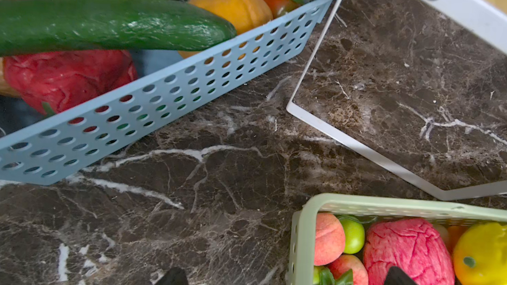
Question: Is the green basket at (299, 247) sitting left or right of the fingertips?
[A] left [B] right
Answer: B

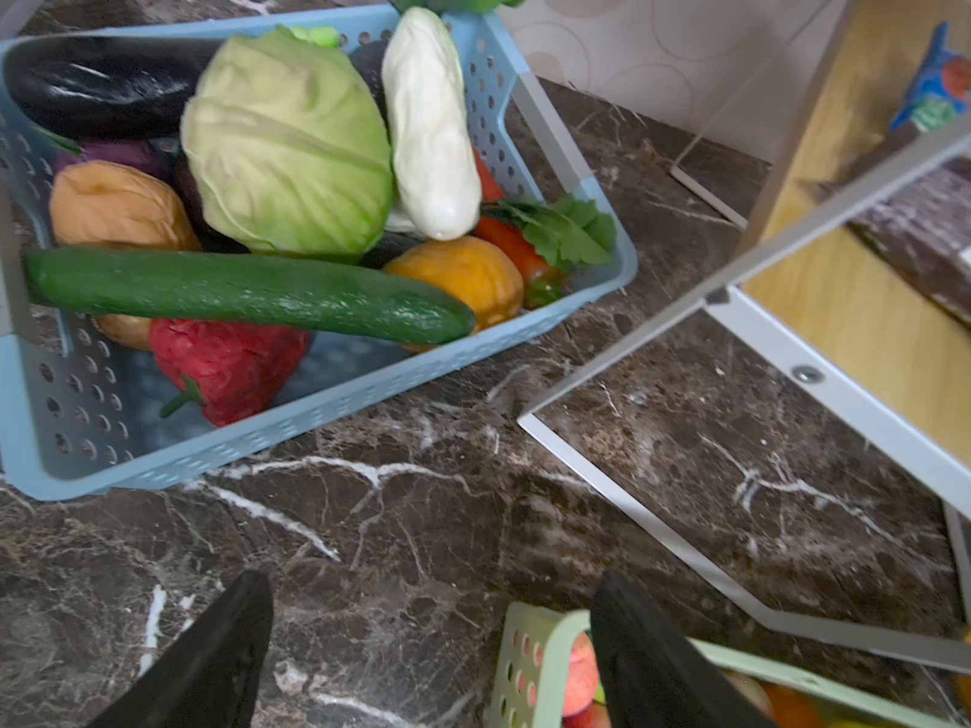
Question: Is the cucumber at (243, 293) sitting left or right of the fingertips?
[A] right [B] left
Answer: B

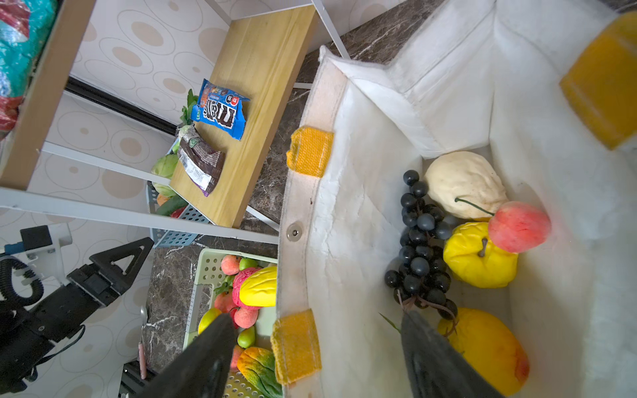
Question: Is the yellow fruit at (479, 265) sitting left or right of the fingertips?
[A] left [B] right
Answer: B

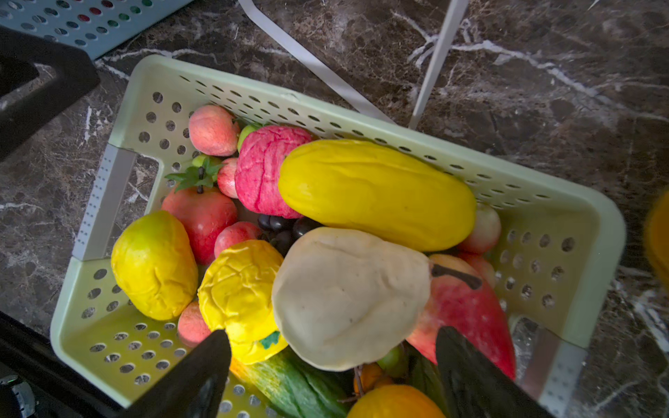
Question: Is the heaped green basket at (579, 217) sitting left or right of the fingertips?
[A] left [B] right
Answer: B

